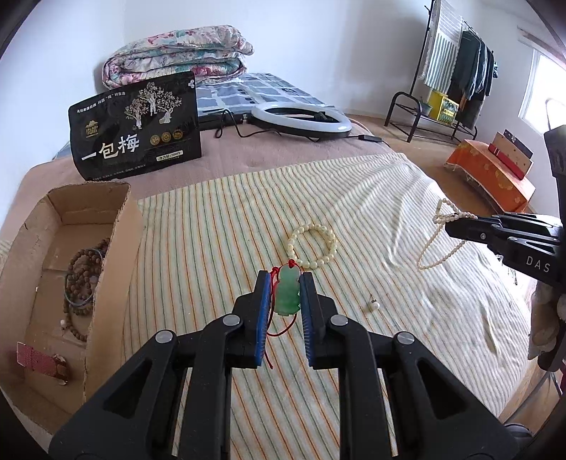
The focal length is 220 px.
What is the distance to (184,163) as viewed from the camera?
33.3 centimetres

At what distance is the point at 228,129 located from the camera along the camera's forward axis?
0.44 meters

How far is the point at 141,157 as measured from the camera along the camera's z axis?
29.0 centimetres

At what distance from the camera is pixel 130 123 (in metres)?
0.26

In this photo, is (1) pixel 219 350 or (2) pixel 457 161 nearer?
(1) pixel 219 350

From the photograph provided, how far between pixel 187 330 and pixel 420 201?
39.2cm

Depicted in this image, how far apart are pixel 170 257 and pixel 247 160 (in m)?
0.22

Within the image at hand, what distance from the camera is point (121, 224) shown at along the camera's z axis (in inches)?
6.33

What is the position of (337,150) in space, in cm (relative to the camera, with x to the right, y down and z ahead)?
(11.2, -16.2, 42.2)

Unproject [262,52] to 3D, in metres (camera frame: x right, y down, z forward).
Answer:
(-0.142, -1.229, 1.158)

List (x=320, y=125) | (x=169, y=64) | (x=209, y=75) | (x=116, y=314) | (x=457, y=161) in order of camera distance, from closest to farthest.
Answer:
1. (x=116, y=314)
2. (x=320, y=125)
3. (x=169, y=64)
4. (x=209, y=75)
5. (x=457, y=161)

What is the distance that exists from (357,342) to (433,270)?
9.45 inches

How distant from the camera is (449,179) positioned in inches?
47.32

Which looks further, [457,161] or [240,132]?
[457,161]

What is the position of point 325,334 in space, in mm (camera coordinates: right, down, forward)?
(16, 40, 77)

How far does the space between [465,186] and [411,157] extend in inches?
19.55

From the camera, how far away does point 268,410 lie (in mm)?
127

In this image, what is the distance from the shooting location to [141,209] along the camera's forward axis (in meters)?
0.25

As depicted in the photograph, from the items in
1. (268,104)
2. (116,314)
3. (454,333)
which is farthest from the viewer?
(268,104)

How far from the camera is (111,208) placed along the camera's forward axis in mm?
206

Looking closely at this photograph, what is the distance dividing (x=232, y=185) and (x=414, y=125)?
5.764 ft

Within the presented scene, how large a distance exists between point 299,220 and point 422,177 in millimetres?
322

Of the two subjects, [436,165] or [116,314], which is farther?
[436,165]
